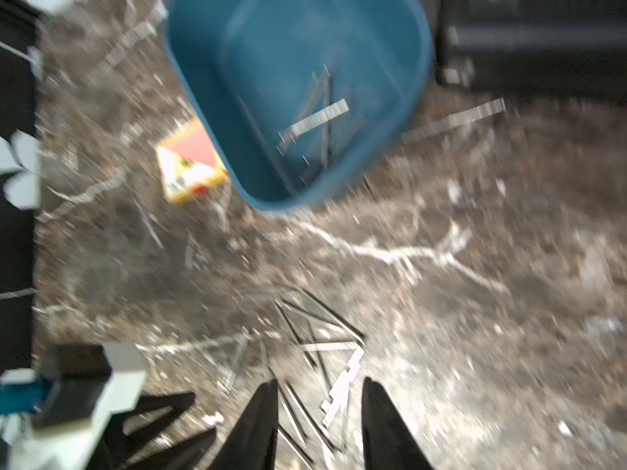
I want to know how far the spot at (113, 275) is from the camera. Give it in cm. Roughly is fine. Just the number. 40
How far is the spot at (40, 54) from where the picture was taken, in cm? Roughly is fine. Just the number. 51
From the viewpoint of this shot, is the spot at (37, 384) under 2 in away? Nope
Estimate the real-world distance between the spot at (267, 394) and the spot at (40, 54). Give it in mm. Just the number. 752
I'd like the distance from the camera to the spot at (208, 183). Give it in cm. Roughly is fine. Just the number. 31
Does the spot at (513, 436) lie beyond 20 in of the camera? Nope
